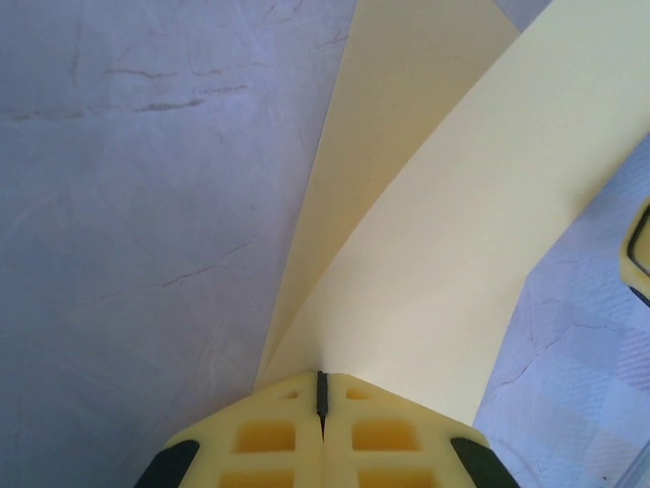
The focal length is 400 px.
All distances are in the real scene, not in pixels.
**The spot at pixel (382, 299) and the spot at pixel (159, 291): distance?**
55 millimetres

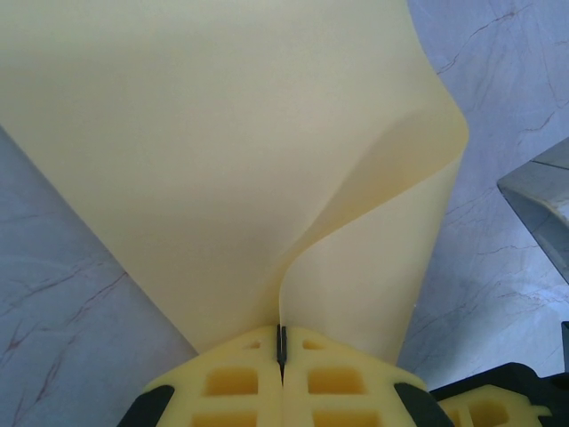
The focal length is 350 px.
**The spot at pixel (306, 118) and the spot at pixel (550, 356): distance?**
229 millimetres

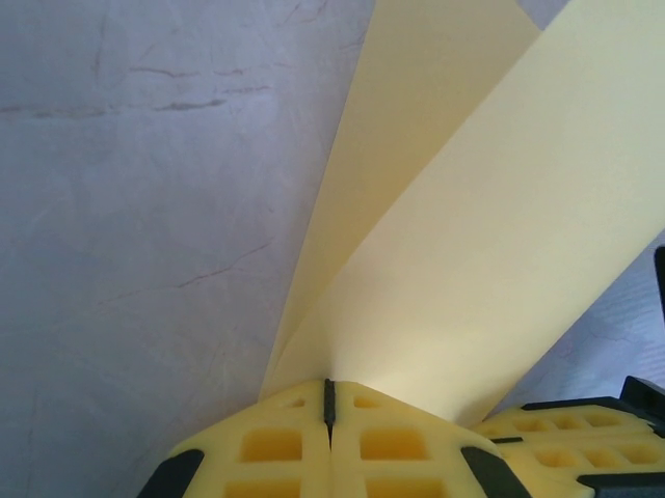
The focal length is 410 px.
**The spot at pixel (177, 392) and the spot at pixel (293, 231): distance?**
35 millimetres

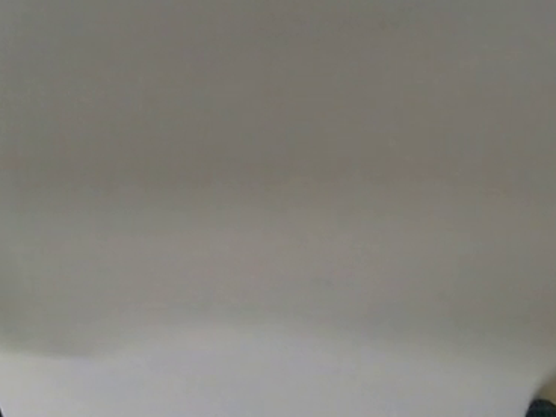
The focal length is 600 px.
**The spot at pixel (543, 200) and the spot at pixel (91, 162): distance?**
61 millimetres

